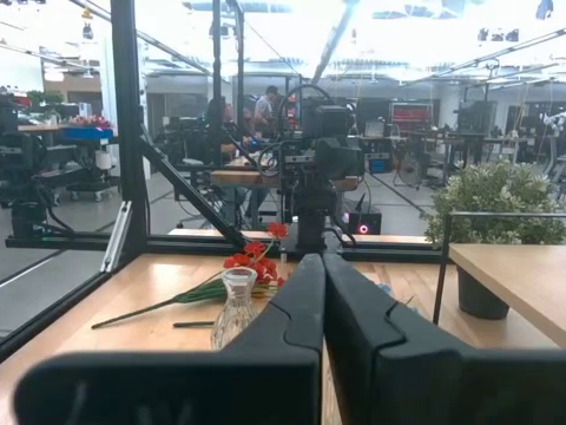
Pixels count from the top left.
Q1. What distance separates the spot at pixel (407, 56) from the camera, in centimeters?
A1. 394.6 cm.

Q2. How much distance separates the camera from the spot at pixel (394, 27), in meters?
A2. 3.869 m.

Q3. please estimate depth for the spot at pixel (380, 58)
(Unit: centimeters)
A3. 393.8 cm.

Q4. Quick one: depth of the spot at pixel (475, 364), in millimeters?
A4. 36 mm.

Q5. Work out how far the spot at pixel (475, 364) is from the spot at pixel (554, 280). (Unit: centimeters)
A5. 34.2 cm.

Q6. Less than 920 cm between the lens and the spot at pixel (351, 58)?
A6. Yes.

